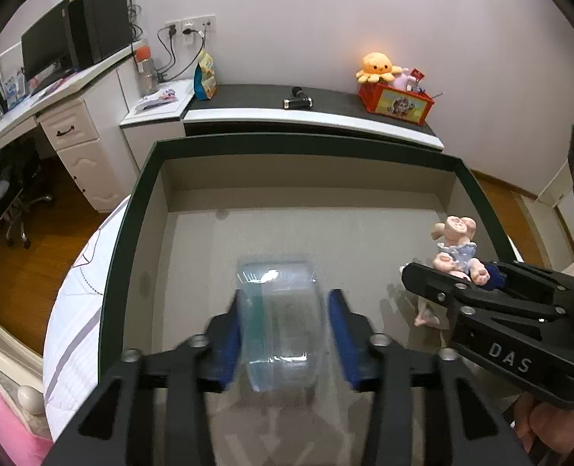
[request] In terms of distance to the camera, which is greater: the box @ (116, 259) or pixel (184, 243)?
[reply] pixel (184, 243)
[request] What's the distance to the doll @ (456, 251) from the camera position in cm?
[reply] 14.0
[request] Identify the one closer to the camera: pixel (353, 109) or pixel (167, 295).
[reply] pixel (167, 295)
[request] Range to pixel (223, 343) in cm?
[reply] 7.4
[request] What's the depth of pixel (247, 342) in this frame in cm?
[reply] 9.2
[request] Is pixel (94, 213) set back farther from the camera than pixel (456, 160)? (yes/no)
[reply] yes
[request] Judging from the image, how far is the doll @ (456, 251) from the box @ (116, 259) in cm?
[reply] 21.9
